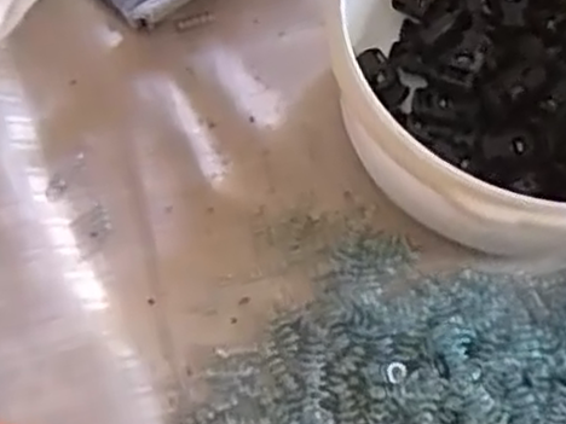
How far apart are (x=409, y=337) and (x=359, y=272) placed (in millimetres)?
32

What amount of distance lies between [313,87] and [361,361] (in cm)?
12.2

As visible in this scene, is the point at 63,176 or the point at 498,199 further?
the point at 63,176

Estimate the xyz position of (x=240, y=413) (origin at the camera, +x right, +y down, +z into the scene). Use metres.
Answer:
(-0.016, 0.074, 0.343)

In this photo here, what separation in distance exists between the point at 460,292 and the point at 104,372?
140 mm

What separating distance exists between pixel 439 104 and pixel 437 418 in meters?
0.125

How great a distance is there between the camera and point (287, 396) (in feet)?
1.129

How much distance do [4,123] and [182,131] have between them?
0.250ft

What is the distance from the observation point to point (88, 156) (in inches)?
15.17

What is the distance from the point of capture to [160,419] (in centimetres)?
34.4

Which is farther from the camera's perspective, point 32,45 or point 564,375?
point 32,45

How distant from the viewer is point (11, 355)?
345 mm

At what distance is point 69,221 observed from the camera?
14.64 inches

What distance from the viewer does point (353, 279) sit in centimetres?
35.7

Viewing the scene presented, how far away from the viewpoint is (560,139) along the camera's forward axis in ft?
1.175

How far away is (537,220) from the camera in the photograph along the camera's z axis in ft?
0.983

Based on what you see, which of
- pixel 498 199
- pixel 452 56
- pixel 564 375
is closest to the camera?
pixel 498 199

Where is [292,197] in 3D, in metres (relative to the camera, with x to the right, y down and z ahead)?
(0.004, -0.006, 0.376)

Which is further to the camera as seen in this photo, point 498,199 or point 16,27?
point 16,27

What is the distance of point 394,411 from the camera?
337 millimetres

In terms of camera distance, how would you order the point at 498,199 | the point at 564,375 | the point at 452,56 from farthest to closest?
1. the point at 452,56
2. the point at 564,375
3. the point at 498,199

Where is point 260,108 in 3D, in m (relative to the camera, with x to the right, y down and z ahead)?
(-0.010, -0.046, 0.391)
